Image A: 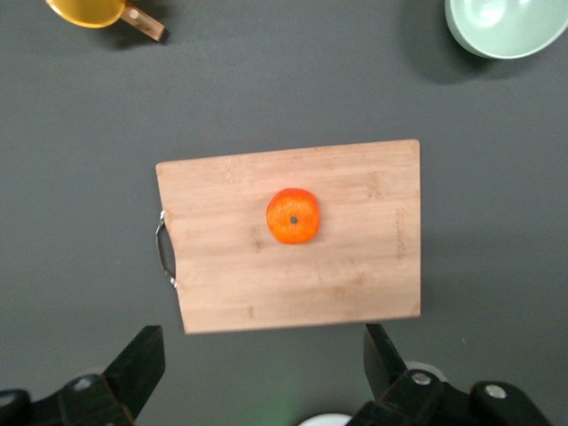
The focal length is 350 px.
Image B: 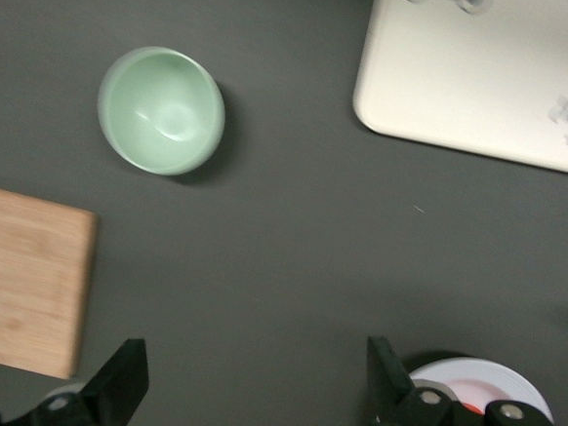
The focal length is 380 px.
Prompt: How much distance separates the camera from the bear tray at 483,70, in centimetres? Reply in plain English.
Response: Around 44.6cm.

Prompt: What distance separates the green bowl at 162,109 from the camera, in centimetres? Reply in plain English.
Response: Around 46.1cm.

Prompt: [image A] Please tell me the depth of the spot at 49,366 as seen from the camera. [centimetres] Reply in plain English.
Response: Around 50.9cm.

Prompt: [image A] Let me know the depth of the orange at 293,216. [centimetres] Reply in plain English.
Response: 38.6cm, roughly.

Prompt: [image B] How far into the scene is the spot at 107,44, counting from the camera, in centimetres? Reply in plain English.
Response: Close to 46.8cm.

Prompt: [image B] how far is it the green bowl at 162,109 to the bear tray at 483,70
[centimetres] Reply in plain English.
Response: About 38.6cm apart.

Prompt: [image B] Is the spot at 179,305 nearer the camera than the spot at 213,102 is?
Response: No.

